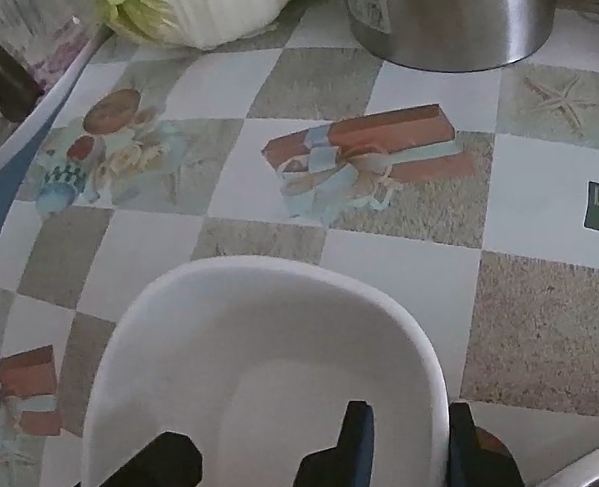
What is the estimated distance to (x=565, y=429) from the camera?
13.6 centimetres

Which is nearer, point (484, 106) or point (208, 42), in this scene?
point (484, 106)

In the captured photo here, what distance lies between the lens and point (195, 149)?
0.252m

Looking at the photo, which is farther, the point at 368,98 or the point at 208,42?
the point at 208,42

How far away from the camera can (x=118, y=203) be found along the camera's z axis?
254 mm

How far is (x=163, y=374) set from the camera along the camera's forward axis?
0.496ft

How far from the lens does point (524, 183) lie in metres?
0.184

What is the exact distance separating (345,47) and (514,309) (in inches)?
7.23

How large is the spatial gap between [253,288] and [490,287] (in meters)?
0.094

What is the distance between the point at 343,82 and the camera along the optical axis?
0.800ft

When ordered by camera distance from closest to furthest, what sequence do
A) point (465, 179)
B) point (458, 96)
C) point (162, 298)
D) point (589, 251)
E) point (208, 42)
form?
point (162, 298) < point (589, 251) < point (465, 179) < point (458, 96) < point (208, 42)

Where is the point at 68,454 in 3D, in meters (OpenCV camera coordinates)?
(-0.126, 0.101, 0.198)

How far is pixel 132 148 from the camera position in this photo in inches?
10.67

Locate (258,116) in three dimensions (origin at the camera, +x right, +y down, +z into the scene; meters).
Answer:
(-0.024, -0.070, 0.249)

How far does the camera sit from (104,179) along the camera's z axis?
0.267 m

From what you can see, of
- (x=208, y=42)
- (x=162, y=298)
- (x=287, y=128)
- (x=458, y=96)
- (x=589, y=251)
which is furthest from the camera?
(x=208, y=42)

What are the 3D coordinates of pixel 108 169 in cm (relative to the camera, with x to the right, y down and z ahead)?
(-12.2, -4.8, 27.1)

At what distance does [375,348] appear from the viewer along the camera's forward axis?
0.406 ft

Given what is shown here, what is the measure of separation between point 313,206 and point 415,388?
0.117 meters

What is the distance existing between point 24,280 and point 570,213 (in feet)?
1.013

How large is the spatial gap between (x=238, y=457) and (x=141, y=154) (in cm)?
18.4

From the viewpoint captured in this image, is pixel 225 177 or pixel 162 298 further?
pixel 225 177

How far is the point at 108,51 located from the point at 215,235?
0.769 feet
